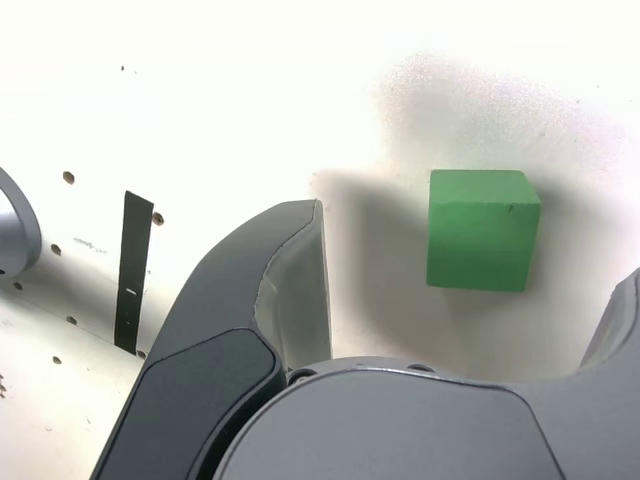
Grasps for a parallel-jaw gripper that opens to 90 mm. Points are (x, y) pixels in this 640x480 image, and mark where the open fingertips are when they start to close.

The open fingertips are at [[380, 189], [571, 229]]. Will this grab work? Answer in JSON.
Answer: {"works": true}

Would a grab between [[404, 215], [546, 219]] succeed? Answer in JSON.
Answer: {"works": true}

